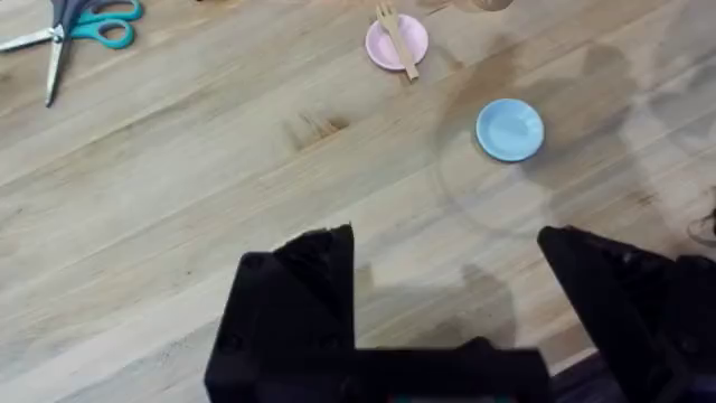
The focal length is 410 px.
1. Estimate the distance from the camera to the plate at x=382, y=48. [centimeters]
52.5
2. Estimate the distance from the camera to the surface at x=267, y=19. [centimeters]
54.7
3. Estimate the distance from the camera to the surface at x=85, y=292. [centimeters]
47.7
